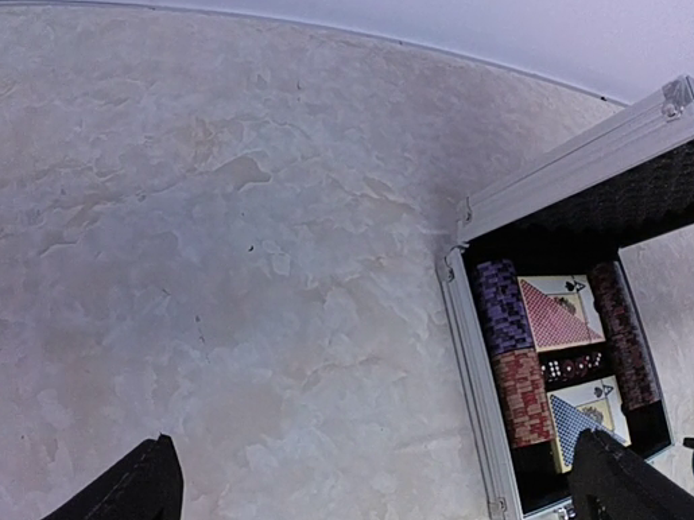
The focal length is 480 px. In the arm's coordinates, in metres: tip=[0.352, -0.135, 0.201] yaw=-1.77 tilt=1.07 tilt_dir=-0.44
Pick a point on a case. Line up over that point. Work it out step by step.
Case: pixel (577, 198)
Going straight down, the gripper lands at: (242, 484)
Offset right in the image ≈ 0.156 m
Offset up in the image ≈ 0.148 m
Image right, in the arm's axes = (cos(yaw), sin(yaw)) = (cos(-1.77), sin(-1.77)) = (-0.198, -0.980)
Image up, in the arm's axes = (-sin(yaw), cos(yaw)) = (0.980, -0.198)
Move = offset right * image right + offset up * image up = 0.156 * (-0.198, -0.980) + 0.148 * (0.980, -0.198) = (0.114, -0.182) m
Goal = tip + move = (0.352, -0.135) + (0.114, -0.182) = (0.466, -0.317) m
Length of the move = sqrt(0.114^2 + (-0.182)^2) = 0.215 m
Lined up before moving (within 0.02 m)? 0.215 >= 0.02, so no
